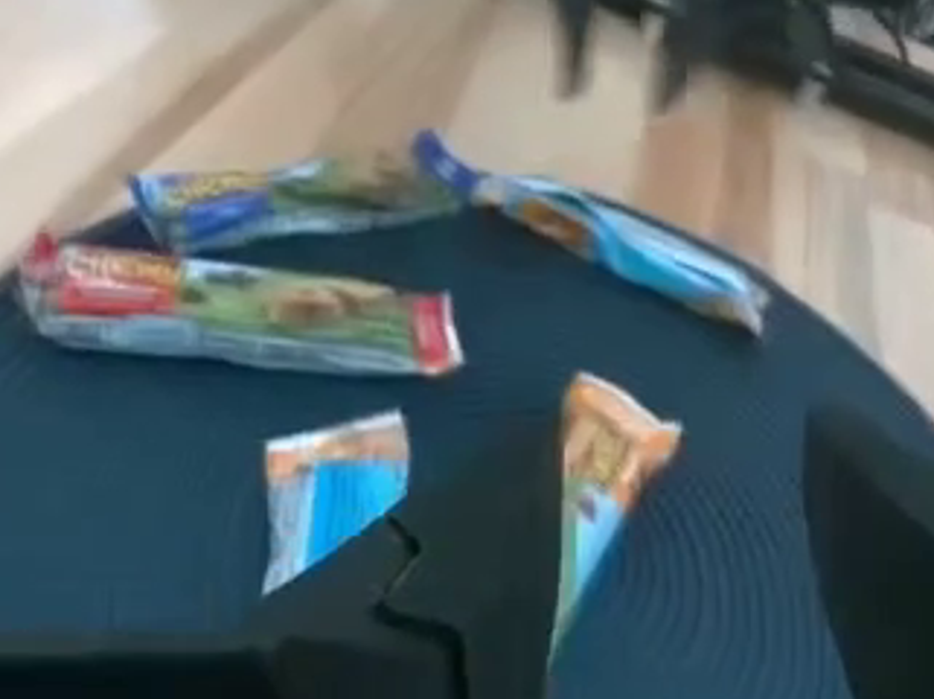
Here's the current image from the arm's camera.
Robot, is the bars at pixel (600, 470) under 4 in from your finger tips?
No
